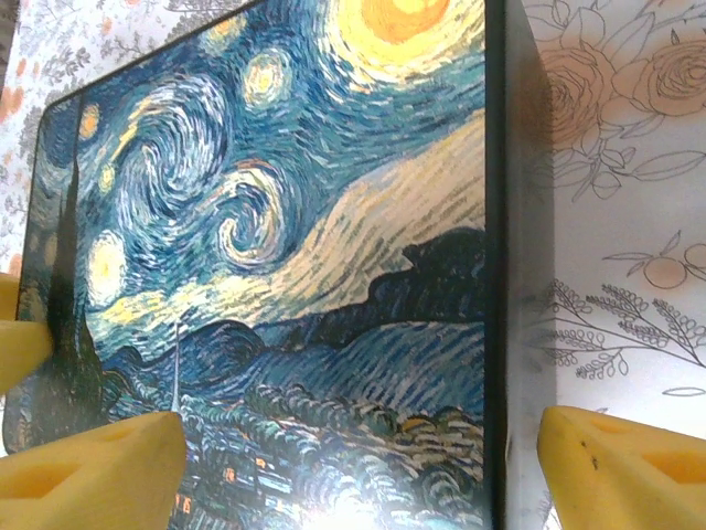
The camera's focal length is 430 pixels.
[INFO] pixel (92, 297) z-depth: 17.6 centimetres.
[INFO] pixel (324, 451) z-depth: 10.6 centimetres.
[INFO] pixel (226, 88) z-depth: 14.2 centimetres.
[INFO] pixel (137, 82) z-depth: 17.4 centimetres.
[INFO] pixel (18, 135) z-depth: 47.0 centimetres.
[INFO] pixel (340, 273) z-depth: 10.9 centimetres.
